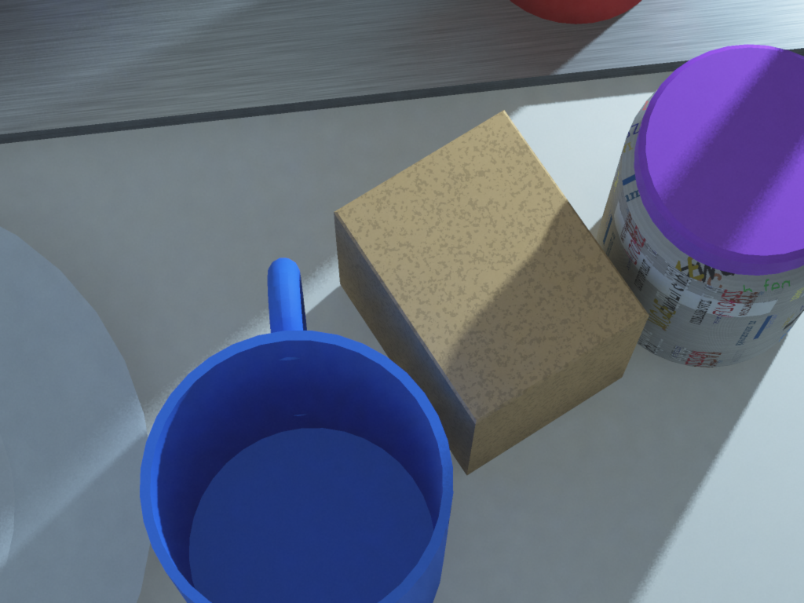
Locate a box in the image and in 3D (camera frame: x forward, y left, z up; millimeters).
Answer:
[487, 290], at (616, -27, 4)

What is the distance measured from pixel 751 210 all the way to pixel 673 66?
14.5 centimetres

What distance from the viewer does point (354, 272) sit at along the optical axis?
2.145ft

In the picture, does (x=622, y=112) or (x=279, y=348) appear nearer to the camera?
(x=279, y=348)

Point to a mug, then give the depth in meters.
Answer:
(297, 471), 0.674 meters

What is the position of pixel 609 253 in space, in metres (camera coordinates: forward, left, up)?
(0.655, -0.069, 0.016)

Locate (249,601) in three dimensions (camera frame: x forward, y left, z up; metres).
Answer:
(0.661, 0.051, -0.100)

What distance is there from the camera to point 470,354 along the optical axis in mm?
610

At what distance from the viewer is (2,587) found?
66.2 centimetres

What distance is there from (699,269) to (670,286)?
0.021 meters

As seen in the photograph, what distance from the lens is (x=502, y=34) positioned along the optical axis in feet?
2.351

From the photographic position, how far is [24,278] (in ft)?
2.231

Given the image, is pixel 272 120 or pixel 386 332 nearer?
pixel 386 332

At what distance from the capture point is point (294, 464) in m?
0.675

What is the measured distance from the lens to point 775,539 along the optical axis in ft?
2.205

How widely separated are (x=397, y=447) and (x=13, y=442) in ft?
0.436

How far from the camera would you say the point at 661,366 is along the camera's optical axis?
0.690 metres

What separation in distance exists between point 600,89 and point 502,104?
0.119ft

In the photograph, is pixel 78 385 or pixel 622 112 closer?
pixel 78 385
